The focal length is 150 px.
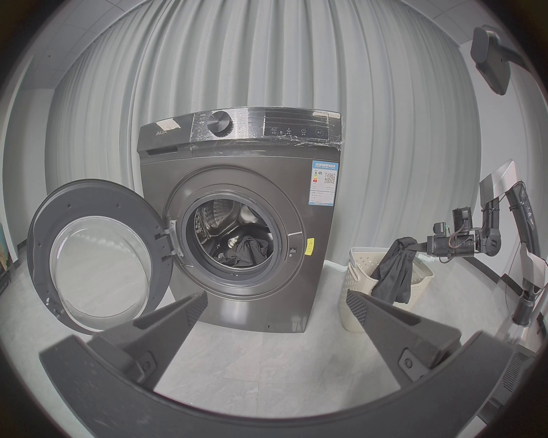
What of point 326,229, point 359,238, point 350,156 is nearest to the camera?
point 326,229

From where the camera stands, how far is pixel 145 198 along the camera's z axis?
0.403m

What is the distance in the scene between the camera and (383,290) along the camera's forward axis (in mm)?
424

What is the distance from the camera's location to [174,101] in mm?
699

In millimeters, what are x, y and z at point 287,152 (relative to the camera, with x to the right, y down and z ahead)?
(31, -156, 335)

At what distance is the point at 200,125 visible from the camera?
1.045 ft

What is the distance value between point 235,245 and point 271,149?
48.4 cm

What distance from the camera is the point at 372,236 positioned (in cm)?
100.4

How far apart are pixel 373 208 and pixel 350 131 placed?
1.844 ft

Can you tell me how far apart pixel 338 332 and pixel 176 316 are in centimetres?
82.1

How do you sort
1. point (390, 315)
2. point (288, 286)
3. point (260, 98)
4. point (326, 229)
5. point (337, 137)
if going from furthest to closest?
point (260, 98)
point (288, 286)
point (326, 229)
point (337, 137)
point (390, 315)

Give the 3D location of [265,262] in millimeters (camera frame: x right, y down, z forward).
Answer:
(-34, 165, 533)

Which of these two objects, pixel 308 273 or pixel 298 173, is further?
pixel 308 273

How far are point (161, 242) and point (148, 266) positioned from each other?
8.9 centimetres

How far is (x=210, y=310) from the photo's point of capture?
21.77 inches

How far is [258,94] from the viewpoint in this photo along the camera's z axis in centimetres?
72.5

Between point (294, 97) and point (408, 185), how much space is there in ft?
3.296

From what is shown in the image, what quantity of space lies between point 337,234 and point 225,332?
0.958 metres

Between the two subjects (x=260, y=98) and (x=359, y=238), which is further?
(x=359, y=238)

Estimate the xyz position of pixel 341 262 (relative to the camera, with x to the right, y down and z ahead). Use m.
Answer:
(0.544, 0.360, 1.114)

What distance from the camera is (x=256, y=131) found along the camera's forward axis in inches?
12.48

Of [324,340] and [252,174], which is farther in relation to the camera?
[324,340]

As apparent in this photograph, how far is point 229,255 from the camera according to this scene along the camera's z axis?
64.4 cm
